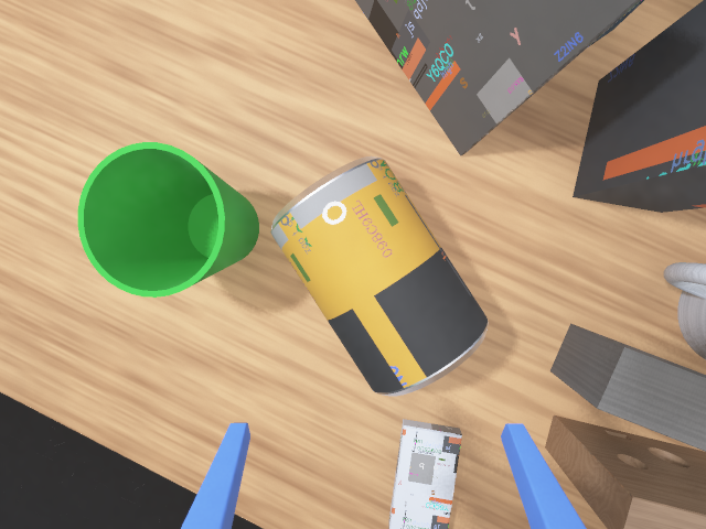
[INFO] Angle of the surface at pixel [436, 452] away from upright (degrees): 90
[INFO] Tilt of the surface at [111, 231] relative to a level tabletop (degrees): 82
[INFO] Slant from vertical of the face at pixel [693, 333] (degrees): 3
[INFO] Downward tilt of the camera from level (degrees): 84
